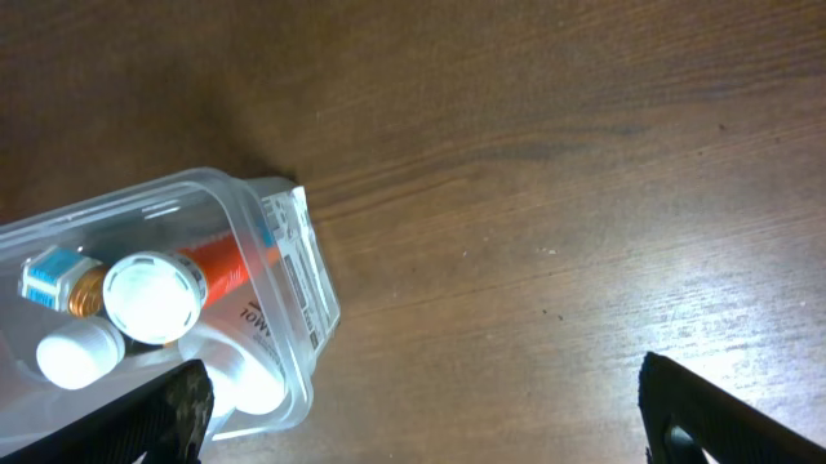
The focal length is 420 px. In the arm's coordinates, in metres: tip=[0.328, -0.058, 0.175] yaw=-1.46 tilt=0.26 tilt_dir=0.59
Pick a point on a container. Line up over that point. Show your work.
Container: pixel (173, 212)
Spot straight below the gripper: (445, 229)
Gap right in the image ≈ -0.193 m
Gap up in the image ≈ 0.006 m
Image right, in the arm's axes = (cos(yaw), sin(yaw)) = (cos(-1.46), sin(-1.46)) = (0.111, -0.994)
Image up, in the arm's axes = (-sin(yaw), cos(yaw)) = (0.994, 0.111)
Move = gap right × image right + gap up × image up = -0.193 × (0.111, -0.994) + 0.006 × (0.994, 0.111) = (-0.015, 0.193) m
New position = tip + move = (0.328, -0.058) + (-0.015, 0.193) = (0.313, 0.135) m
Distance to move = √((-0.015)² + 0.193²) = 0.194 m
Lined up to begin with (within 0.02 m)? 0.194 ≥ 0.02, so no
